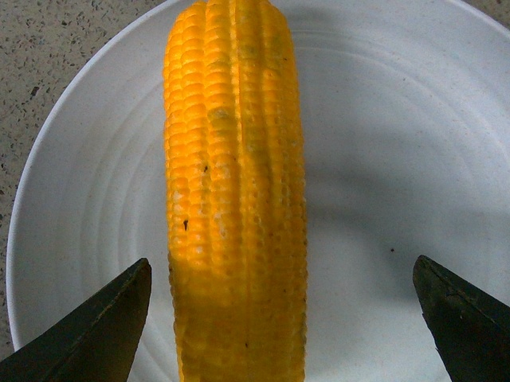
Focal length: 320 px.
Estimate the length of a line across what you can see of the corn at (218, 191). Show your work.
Actual size ≈ 4.2 cm
Opposite edges: (167, 194), (303, 188)
Apparent size = sqrt((303 - 167)^2 + (194 - 188)^2) = 136 px
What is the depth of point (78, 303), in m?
0.12
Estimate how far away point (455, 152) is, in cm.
13.2
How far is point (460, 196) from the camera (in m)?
0.13
